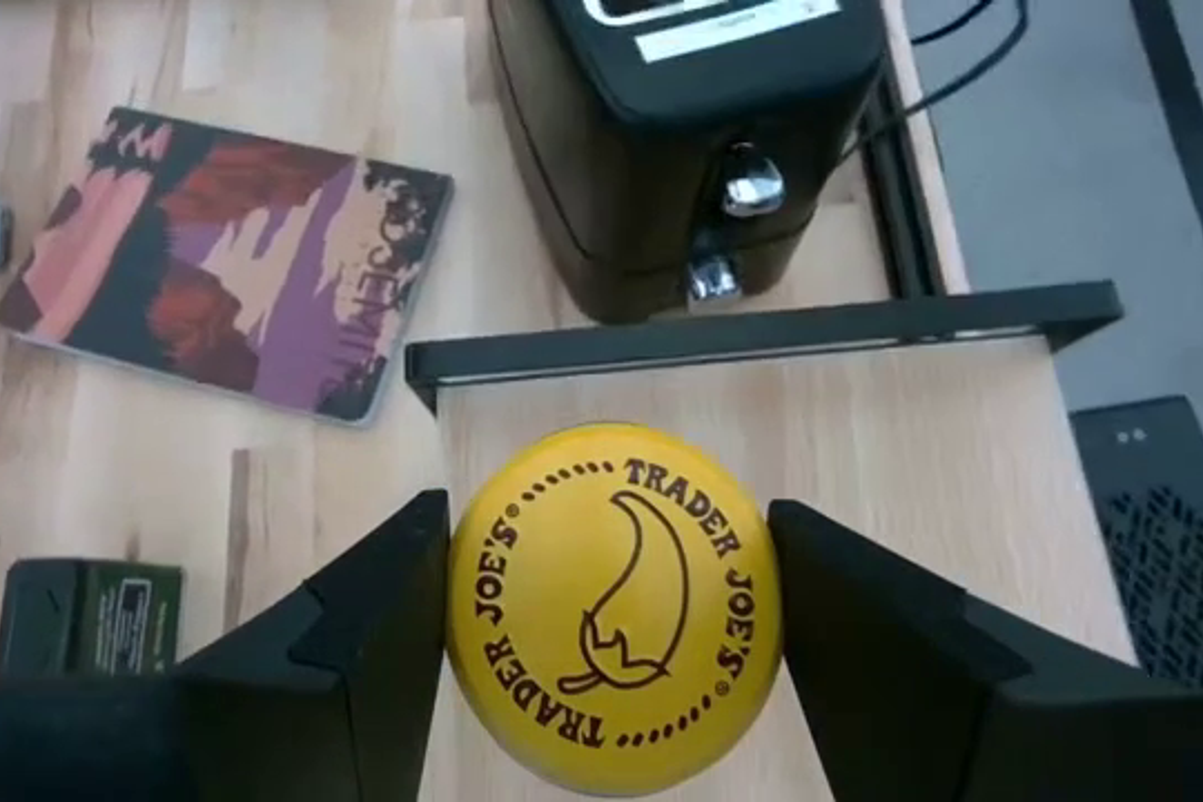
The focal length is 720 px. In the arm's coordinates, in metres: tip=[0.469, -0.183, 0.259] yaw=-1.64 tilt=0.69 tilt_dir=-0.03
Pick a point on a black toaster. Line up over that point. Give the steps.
Black toaster: pixel (707, 123)
Spot straight below the gripper: (615, 529)
Gap right in the image: about 0.041 m
Gap up in the image: about 0.157 m
Image right, in the arm's axes = (cos(yaw), sin(yaw)) = (cos(-1.64), sin(-1.64)) = (-0.069, -0.998)
Image up, in the arm's axes = (-sin(yaw), cos(yaw)) = (0.998, -0.069)
Move = gap right * image right + gap up * image up = 0.041 * (-0.069, -0.998) + 0.157 * (0.998, -0.069) = (0.154, -0.052) m
New position = tip + move = (0.469, -0.183) + (0.154, -0.052) = (0.623, -0.235) m
Length of the move = sqrt(0.154^2 + (-0.052)^2) = 0.163 m
Already lined up (within 0.02 m)? 0.163 >= 0.02, so no
